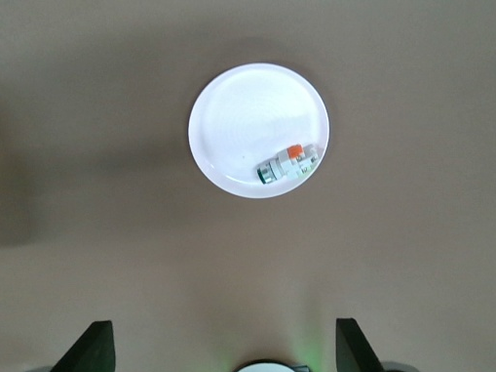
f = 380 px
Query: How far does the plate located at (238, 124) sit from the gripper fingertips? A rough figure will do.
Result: 0.37 m
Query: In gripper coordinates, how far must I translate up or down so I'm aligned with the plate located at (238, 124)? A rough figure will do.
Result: up 0.11 m
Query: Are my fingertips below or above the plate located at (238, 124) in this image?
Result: below
